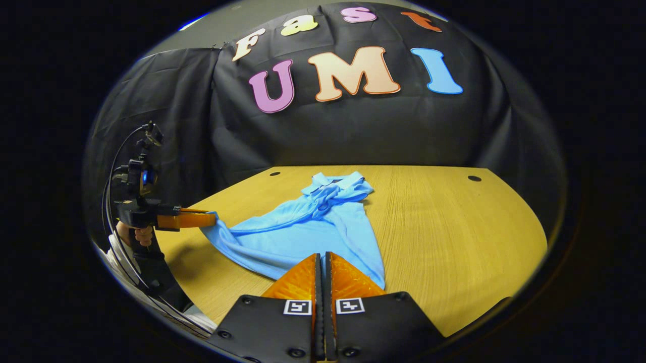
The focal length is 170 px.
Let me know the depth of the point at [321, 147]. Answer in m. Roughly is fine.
approx. 0.74 m
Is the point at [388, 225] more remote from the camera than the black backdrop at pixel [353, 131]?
no
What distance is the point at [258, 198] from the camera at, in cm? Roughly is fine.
approx. 49 cm
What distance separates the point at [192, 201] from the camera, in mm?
approx. 740 mm
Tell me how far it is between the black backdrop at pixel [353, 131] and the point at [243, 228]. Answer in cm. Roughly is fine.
approx. 58 cm
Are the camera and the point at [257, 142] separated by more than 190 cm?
no
